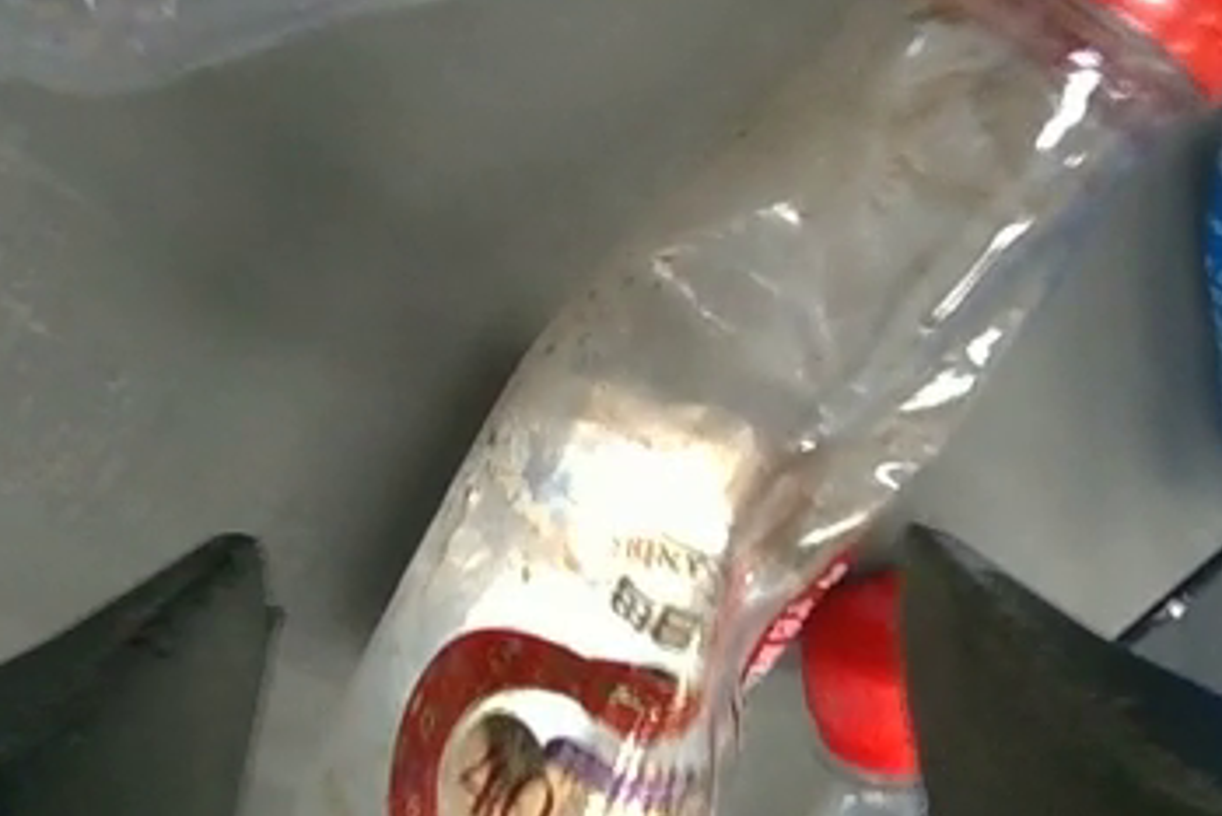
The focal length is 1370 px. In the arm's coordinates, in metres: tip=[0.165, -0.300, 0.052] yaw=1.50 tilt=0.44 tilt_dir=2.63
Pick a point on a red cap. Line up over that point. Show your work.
Red cap: at (859, 677)
Where the gripper would land: (576, 567)
Error right in the picture ≈ 0.044 m
Error up in the picture ≈ -0.038 m
Picture right, in the arm's axes = (cos(yaw), sin(yaw)) = (cos(1.50), sin(1.50)) = (0.071, 0.997)
Picture up, in the arm's axes = (-sin(yaw), cos(yaw)) = (-0.997, 0.071)
Move = error right · picture right + error up · picture up = 0.044 · (0.071, 0.997) + (-0.038) · (-0.997, 0.071) = (0.041, 0.041) m
Target = tip + move = (0.165, -0.300) + (0.041, 0.041) = (0.206, -0.259) m
Distance to move = √(0.041² + 0.041²) = 0.058 m
Lined up to begin with (within 0.02 m)? 0.058 ≥ 0.02, so no
